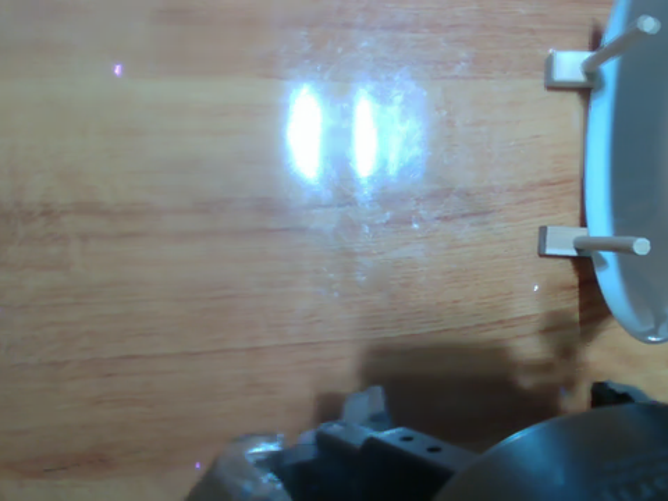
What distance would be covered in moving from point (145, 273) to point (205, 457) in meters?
0.131

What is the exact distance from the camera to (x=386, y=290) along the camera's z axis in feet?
1.395

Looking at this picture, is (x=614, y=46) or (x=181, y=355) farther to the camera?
(x=181, y=355)

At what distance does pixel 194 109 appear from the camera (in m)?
0.428

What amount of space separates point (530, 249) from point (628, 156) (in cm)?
8.5

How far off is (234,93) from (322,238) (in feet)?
0.368

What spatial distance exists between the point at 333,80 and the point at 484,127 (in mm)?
106

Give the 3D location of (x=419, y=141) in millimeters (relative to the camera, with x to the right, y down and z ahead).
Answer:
(57, -73, 420)

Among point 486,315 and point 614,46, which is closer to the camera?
point 614,46

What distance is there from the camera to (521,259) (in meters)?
0.419

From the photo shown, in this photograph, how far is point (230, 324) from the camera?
1.417ft

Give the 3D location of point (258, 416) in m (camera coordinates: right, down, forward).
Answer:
(-0.051, 0.113, 0.433)

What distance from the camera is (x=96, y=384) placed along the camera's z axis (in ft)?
1.438

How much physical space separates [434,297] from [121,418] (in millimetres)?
227

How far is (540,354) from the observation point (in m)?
0.421

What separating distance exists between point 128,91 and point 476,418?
1.052 feet

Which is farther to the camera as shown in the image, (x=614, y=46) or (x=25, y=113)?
(x=25, y=113)

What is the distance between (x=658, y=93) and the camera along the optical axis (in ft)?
1.153

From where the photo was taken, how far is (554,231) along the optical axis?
404mm

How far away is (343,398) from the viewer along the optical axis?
0.430 meters

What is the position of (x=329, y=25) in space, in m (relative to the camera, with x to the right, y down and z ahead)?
(-0.003, -0.149, 0.421)
